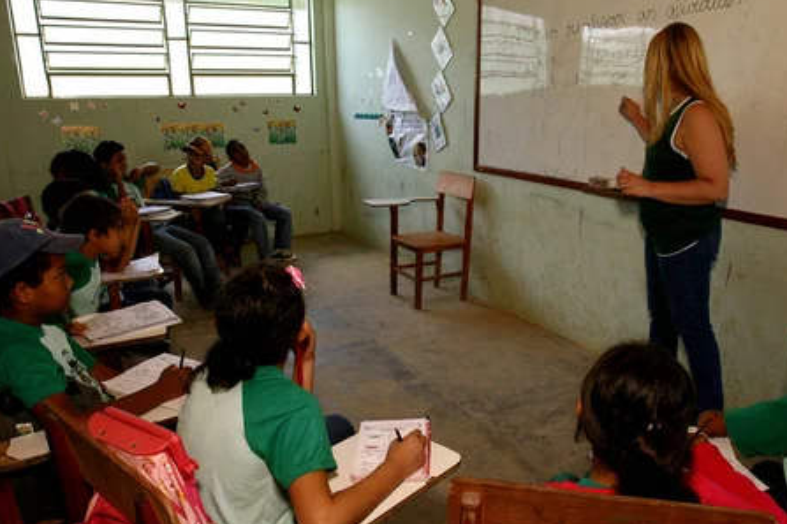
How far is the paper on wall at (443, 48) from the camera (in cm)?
426.6
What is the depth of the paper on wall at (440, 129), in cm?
446.9
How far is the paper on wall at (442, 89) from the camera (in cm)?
435.2
